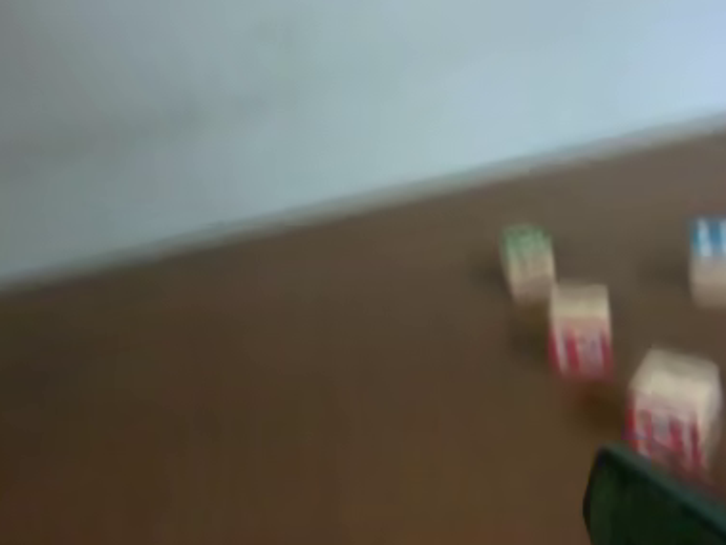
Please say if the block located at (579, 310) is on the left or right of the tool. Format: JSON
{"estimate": "right"}
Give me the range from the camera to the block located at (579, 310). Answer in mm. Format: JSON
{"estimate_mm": 344}
